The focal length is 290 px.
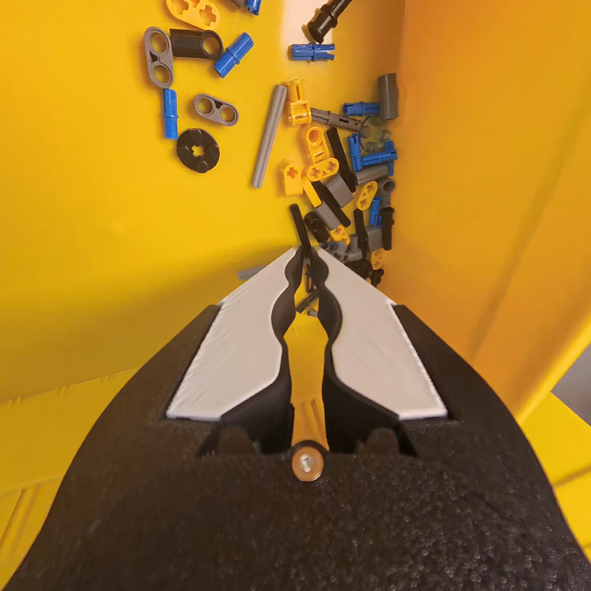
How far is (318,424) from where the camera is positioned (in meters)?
0.153

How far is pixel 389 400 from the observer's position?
0.067 metres

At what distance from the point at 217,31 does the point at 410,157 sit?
0.282 ft

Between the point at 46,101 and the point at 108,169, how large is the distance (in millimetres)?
24

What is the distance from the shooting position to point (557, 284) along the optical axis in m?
0.078

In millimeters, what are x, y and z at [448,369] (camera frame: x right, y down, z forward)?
(40, 19, 73)

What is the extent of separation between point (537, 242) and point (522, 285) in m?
0.015

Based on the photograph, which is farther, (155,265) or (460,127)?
(155,265)

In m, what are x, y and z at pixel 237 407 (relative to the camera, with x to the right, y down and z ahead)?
(-0.013, 0.025, 0.067)

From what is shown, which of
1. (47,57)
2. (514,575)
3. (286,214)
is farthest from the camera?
(286,214)

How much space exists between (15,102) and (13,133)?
0.033 ft

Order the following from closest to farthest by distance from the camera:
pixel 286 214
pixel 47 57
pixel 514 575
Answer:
1. pixel 514 575
2. pixel 47 57
3. pixel 286 214

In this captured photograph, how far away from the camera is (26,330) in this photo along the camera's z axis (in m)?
0.146

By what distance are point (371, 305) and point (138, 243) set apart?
0.105 metres

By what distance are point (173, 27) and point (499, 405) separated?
5.58 inches

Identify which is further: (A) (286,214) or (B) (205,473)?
(A) (286,214)

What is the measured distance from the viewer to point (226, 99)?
10.4 cm

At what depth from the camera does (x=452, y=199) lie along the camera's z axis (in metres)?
0.104

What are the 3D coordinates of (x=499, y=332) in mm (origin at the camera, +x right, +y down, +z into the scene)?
(76, 14, 104)

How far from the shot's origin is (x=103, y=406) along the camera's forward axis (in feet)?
0.554

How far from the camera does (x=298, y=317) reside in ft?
0.620

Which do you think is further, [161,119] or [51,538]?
[161,119]

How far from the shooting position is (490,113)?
3.15 inches
